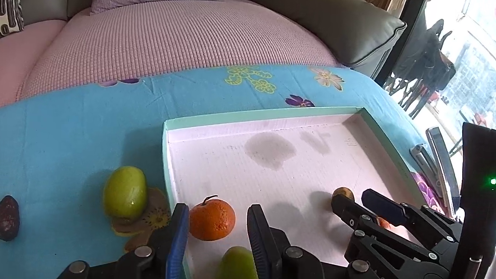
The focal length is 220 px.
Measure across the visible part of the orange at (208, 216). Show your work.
True size ≈ 3.1 cm
Endpoints: (199, 203), (223, 238)
Size in pixels = sqrt((223 - 199)^2 + (238 - 203)^2) = 42 px
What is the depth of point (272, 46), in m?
0.42
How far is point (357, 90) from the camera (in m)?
0.37
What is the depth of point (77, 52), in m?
0.34
